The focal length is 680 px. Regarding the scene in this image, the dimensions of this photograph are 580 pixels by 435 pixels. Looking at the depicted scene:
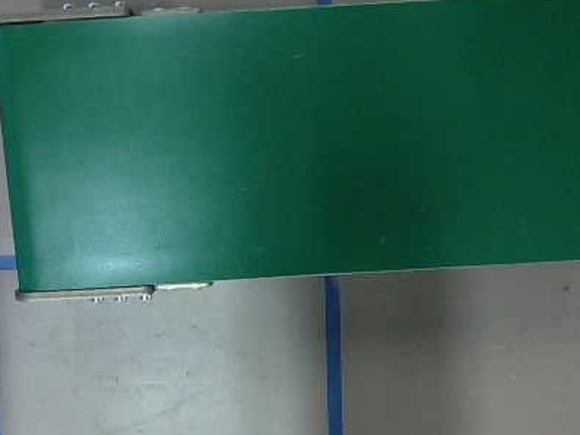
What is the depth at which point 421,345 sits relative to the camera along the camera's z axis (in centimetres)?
46.6

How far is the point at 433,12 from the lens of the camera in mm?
378

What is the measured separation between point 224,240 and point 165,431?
168mm

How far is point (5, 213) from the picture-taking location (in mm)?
455

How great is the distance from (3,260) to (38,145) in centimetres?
11.7

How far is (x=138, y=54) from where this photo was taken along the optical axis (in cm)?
37.7

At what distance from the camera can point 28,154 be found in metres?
0.381

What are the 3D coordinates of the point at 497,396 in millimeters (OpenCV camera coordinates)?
(146, 126, 470)

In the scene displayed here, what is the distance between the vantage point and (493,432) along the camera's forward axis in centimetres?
47.2

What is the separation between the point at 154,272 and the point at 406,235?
0.480 feet

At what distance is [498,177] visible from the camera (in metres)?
0.386

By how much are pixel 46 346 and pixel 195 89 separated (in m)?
0.214

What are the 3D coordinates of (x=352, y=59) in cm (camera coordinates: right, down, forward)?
(3.5, -8.8, 37.9)

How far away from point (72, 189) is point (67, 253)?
3.7 centimetres

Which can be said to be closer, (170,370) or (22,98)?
(22,98)

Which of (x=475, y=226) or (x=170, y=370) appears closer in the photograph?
(x=475, y=226)

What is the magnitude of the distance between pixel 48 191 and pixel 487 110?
0.251 m

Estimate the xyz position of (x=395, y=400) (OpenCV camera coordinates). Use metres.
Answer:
(0.074, 0.129, 0.469)

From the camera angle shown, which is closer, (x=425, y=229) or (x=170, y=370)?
(x=425, y=229)

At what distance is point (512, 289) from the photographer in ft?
1.525

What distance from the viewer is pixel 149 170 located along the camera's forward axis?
1.254 feet
